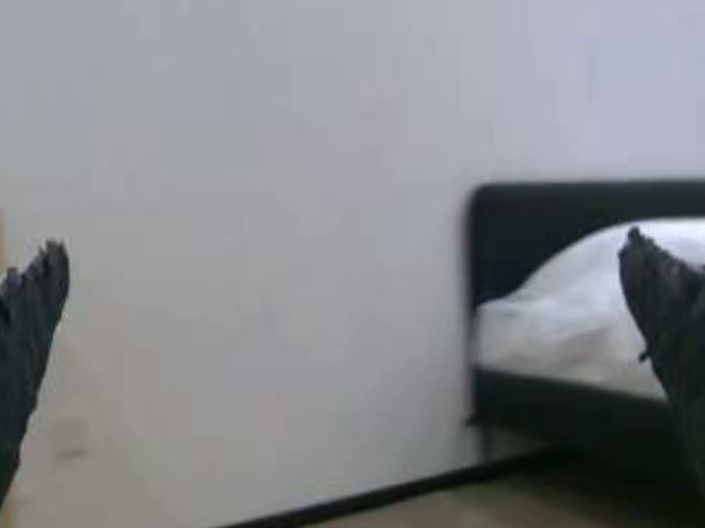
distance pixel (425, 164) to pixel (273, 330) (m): 0.72
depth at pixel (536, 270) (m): 2.62
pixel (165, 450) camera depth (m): 1.99
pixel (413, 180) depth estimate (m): 2.41
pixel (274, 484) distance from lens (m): 2.14
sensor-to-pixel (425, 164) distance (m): 2.43
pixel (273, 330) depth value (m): 2.16
